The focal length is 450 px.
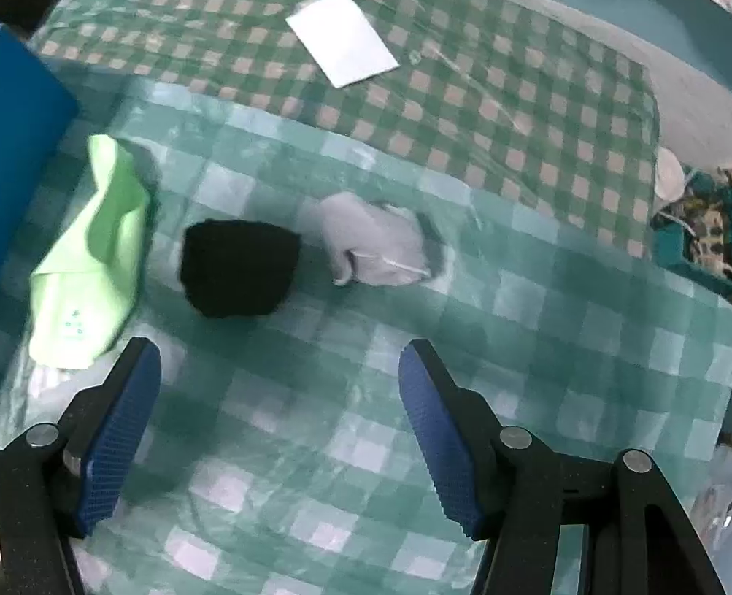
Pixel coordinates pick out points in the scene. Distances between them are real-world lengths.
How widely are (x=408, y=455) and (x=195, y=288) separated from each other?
0.536 feet

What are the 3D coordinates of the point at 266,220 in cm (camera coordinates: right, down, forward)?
(-6.3, -4.9, 27.8)

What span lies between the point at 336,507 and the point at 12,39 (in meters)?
0.362

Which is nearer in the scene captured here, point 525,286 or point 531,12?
point 525,286

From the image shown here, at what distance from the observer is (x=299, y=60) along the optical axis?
25.19 inches

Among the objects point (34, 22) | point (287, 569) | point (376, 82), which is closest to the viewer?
point (287, 569)

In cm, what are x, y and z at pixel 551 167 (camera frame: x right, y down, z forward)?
(30.3, -19.3, 65.6)

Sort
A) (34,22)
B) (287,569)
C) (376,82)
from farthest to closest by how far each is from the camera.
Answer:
(34,22)
(376,82)
(287,569)

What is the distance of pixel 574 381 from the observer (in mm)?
280

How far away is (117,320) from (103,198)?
7.9cm

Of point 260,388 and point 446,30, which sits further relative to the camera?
point 446,30

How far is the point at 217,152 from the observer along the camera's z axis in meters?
0.280

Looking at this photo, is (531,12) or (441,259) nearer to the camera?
(441,259)

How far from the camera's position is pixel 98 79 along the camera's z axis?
0.918 ft

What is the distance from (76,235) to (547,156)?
659 millimetres

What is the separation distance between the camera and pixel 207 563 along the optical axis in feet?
0.819

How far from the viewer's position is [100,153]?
0.263 metres

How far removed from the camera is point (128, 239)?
0.837ft

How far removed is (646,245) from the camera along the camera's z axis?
2.071 ft

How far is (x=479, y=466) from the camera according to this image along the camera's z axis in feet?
0.262

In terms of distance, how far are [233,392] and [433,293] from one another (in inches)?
5.38

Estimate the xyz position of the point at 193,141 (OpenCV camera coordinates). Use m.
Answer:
(-0.117, -0.106, 0.280)

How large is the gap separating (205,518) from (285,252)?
17.9 centimetres
